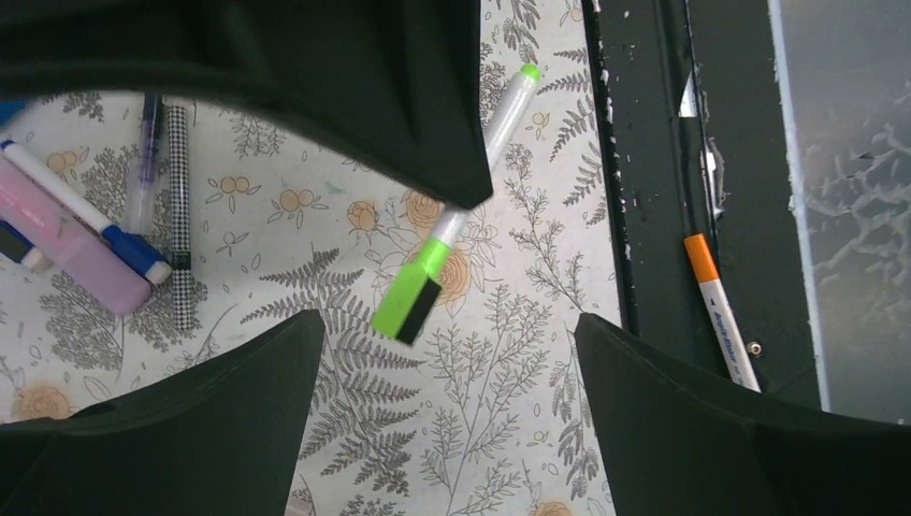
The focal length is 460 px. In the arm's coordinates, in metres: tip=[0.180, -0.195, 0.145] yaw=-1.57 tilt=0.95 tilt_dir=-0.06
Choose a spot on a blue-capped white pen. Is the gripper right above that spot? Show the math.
Blue-capped white pen: pixel (131, 247)
Spot straight below the gripper: (435, 309)
Gap right in the picture ≈ -0.171 m
Gap up in the picture ≈ 0.033 m
Picture right, in the arm's axes = (cos(yaw), sin(yaw)) = (cos(-1.57), sin(-1.57)) = (0.001, -1.000)
Picture up, in the arm's axes = (-sin(yaw), cos(yaw)) = (1.000, 0.001)
Move = gap right · picture right + gap up · picture up = -0.171 · (0.001, -1.000) + 0.033 · (1.000, 0.001) = (0.033, 0.171) m
Target = tip + move = (0.180, -0.195) + (0.033, 0.171) = (0.213, -0.024) m
Distance to move = √(0.033² + 0.171²) = 0.174 m
Lined up (within 0.02 m)? 0.174 ≥ 0.02, so no
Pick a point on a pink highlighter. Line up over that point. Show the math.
Pink highlighter: pixel (32, 212)
Spot straight below the gripper: (435, 309)
Gap right in the picture ≈ -0.218 m
Gap up in the picture ≈ 0.051 m
Picture right, in the arm's axes = (cos(yaw), sin(yaw)) = (cos(-1.57), sin(-1.57)) = (0.001, -1.000)
Picture up, in the arm's axes = (-sin(yaw), cos(yaw)) = (1.000, 0.001)
Move = gap right · picture right + gap up · picture up = -0.218 · (0.001, -1.000) + 0.051 · (1.000, 0.001) = (0.051, 0.218) m
Target = tip + move = (0.180, -0.195) + (0.051, 0.218) = (0.231, 0.023) m
Distance to move = √(0.051² + 0.218²) = 0.224 m
Lined up before moving (within 0.02 m)? 0.224 ≥ 0.02, so no
